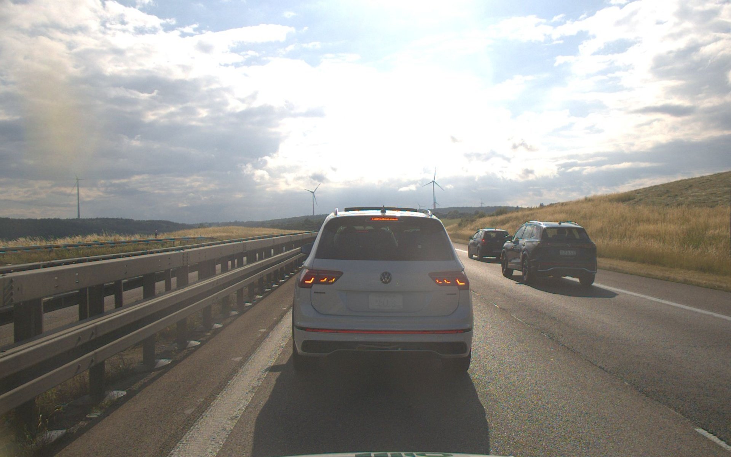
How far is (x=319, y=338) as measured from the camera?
5.54 m

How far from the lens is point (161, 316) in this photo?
6.46 m

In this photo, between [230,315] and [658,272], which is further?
[658,272]

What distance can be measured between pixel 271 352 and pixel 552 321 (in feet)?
16.2

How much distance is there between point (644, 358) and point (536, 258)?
9138 millimetres

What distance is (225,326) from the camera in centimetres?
985

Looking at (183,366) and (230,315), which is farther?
(230,315)

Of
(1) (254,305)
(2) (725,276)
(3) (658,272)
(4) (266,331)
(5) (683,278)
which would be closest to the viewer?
(4) (266,331)

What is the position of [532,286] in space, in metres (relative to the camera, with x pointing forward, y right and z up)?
(15.81, 4.14, -1.52)

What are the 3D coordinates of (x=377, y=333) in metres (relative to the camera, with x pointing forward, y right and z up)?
(5.46, 0.05, -0.92)

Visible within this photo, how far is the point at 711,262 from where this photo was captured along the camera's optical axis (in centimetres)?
2253

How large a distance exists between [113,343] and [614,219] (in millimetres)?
52884

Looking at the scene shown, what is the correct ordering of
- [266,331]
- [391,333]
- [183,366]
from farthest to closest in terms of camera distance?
[266,331], [183,366], [391,333]

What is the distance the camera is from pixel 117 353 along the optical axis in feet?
16.5

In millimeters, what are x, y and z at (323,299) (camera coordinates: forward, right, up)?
(5593, -434, -651)

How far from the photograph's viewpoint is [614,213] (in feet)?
173

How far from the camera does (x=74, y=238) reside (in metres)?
36.3

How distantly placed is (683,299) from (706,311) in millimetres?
2037

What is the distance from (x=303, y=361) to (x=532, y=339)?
4.07 meters

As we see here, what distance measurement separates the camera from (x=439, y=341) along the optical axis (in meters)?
5.53

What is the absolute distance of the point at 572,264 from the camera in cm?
1577

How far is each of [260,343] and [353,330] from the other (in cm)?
248
